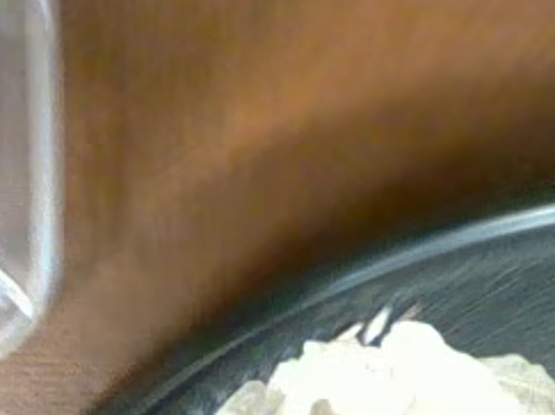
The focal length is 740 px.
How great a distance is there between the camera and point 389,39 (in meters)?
0.152

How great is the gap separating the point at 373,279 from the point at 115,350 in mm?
61

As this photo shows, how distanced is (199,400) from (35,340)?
1.56 inches

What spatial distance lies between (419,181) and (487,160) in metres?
0.015

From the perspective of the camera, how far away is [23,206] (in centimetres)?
16.0

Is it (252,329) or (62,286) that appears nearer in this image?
(252,329)

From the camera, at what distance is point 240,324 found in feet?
0.479

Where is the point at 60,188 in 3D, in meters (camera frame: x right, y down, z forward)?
(-0.044, -0.004, 0.162)

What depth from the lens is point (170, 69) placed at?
0.158 metres

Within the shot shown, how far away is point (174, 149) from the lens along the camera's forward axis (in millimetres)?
160

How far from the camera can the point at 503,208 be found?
0.136m

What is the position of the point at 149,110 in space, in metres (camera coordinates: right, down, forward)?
(-0.026, -0.020, 0.159)

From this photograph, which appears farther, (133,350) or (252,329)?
(133,350)

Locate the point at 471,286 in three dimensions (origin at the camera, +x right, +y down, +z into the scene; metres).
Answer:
(0.041, 0.016, 0.151)

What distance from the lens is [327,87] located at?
0.507ft

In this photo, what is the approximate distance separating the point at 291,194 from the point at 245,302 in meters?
0.025

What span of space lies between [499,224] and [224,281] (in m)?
0.060

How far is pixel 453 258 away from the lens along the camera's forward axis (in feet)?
0.465

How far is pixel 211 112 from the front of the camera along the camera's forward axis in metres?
0.158

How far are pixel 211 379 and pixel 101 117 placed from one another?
0.192 ft
